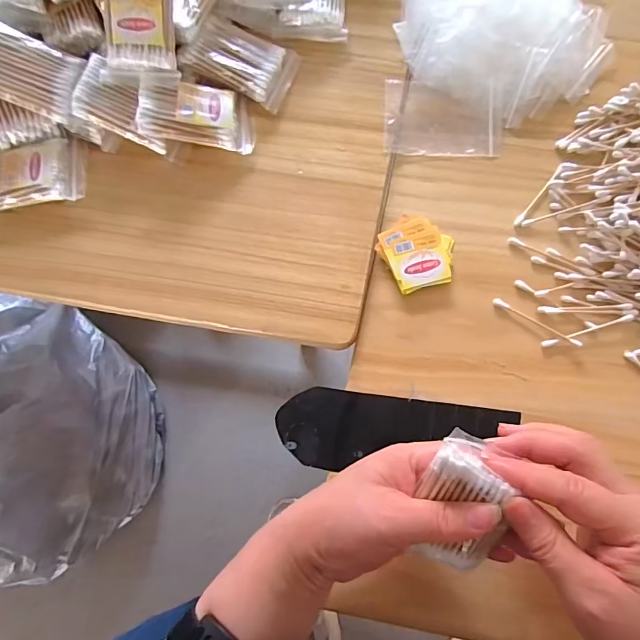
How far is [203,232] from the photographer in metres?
0.389

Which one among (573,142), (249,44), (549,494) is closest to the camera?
(549,494)

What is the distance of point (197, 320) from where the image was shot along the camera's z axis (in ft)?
1.193

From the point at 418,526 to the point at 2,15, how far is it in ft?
1.686

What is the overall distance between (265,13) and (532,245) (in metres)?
0.323

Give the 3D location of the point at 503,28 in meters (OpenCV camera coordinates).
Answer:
(0.159, -0.249, 0.378)

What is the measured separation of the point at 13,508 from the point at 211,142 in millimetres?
613

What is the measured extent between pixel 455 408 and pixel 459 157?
215mm

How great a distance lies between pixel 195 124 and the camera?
0.385 metres

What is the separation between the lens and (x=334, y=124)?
0.402 m

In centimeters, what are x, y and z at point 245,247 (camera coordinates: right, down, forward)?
(-5.7, -5.8, 37.6)

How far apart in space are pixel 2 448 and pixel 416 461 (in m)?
0.649

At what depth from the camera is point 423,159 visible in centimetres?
38.2

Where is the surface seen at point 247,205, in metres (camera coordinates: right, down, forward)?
(-0.057, -0.095, 0.389)

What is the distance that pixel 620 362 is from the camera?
31.2 cm

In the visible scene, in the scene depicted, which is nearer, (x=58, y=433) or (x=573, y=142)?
(x=573, y=142)

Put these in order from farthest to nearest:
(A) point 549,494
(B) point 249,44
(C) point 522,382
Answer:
1. (B) point 249,44
2. (C) point 522,382
3. (A) point 549,494

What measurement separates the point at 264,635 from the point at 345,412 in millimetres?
147

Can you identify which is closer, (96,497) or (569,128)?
(569,128)

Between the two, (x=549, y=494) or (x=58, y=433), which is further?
(x=58, y=433)

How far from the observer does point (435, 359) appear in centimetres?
33.2

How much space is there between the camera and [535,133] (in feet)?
1.230

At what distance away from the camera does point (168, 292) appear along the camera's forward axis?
1.230ft
